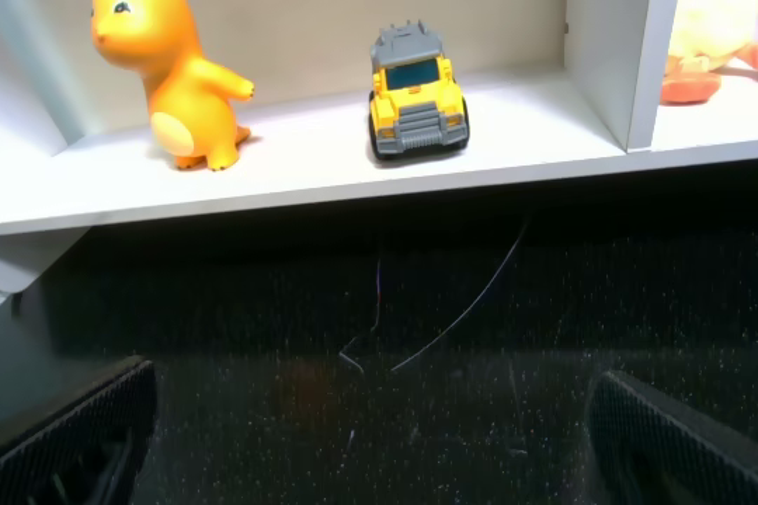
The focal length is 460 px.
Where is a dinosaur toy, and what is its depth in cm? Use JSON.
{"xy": [145, 39], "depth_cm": 29.2}
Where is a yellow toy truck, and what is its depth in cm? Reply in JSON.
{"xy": [417, 103], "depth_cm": 27.4}
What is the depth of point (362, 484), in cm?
22.8
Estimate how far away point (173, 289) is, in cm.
40.6
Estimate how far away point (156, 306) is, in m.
0.390
